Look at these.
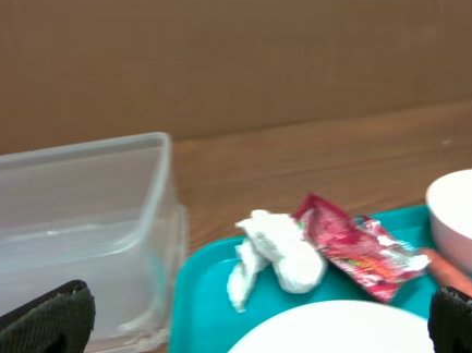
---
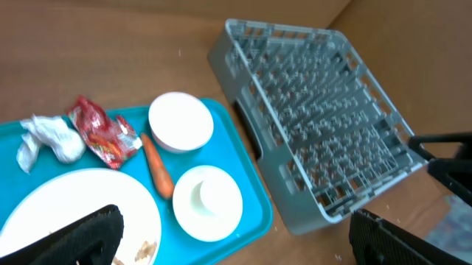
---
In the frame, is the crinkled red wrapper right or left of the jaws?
left
